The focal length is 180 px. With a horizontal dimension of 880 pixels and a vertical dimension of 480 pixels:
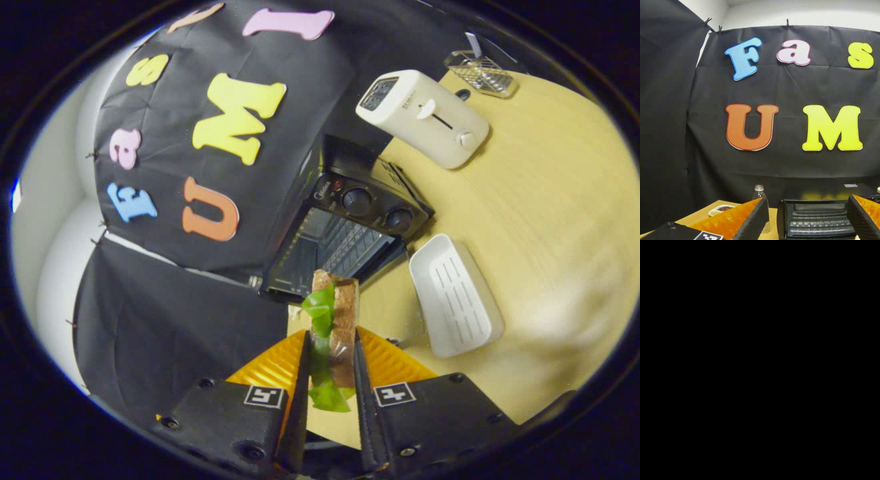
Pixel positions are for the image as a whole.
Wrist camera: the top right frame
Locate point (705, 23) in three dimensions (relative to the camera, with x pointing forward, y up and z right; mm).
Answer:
(1035, 780, -459)

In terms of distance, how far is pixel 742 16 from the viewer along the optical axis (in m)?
1.612

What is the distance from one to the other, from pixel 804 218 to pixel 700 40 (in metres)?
1.297

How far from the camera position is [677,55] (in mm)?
894

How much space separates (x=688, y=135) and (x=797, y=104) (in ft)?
2.254

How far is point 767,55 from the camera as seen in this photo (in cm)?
105.2

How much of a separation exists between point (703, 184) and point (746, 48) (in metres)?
1.021

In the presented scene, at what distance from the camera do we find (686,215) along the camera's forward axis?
0.815 metres

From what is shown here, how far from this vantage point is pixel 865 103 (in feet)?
2.812

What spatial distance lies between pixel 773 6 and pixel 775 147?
173.2cm

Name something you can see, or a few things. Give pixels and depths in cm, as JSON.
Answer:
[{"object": "black electric oven", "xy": [815, 220], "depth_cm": 49.0}, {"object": "bottle", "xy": [758, 192], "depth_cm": 51.7}]

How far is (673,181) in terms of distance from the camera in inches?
32.42

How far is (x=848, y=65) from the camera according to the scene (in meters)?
0.937

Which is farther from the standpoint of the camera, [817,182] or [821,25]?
[821,25]

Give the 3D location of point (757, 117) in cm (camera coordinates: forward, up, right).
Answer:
(96.5, 1.5, -1.1)

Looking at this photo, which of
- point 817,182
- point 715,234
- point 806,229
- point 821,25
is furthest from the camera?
point 821,25

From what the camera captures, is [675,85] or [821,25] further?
[821,25]

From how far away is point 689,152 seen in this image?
96.2cm
